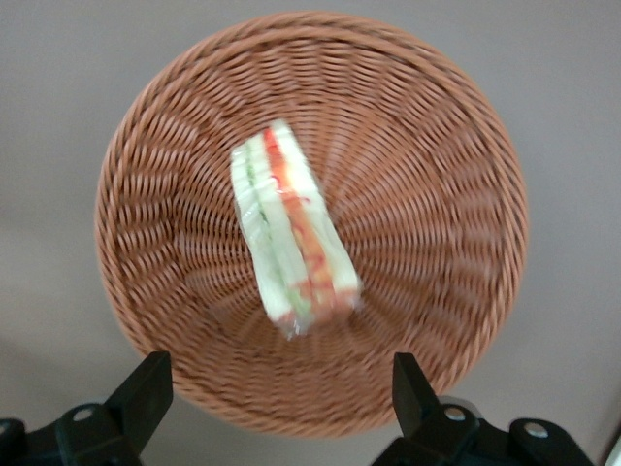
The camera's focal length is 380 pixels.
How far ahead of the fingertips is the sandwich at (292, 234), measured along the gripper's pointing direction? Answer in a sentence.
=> The forward distance from the fingertips along the approach axis to the sandwich at (292, 234) is 1.7in.
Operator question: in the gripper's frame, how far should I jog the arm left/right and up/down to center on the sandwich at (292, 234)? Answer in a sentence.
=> The alignment correction needed for the sandwich at (292, 234) in the gripper's frame is 0.1in right and 1.9in up.
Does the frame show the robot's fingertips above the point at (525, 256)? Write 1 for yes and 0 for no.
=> 0.
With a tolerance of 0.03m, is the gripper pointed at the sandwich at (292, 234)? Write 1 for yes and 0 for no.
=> 0
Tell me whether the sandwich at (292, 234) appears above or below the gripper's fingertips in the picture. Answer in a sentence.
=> In the picture, the sandwich at (292, 234) is above the gripper's fingertips.
